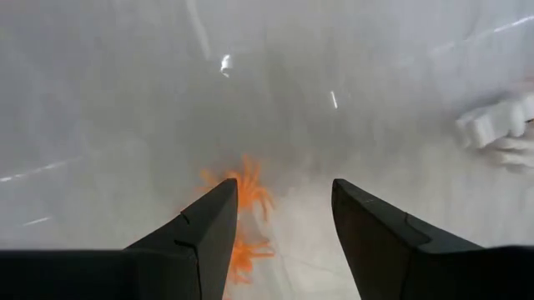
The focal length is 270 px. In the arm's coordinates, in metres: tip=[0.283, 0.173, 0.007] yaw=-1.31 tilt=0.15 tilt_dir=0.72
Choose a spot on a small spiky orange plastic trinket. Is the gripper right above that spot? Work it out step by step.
Small spiky orange plastic trinket: pixel (244, 200)
Spot straight below the gripper: (290, 183)
Error right in the image ≈ -0.021 m
Error up in the image ≈ -0.009 m
Image right, in the arm's axes = (cos(yaw), sin(yaw)) = (cos(-1.31), sin(-1.31)) = (0.258, -0.966)
Image up, in the arm's axes = (-sin(yaw), cos(yaw)) = (0.966, 0.258)
Move = error right * image right + error up * image up = -0.021 * (0.258, -0.966) + (-0.009) * (0.966, 0.258) = (-0.014, 0.018) m
Target = tip + move = (0.283, 0.173) + (-0.014, 0.018) = (0.269, 0.191) m
Length of the move = sqrt((-0.014)^2 + 0.018^2) = 0.023 m
Lined up (within 0.02 m)? 0.023 >= 0.02, so no
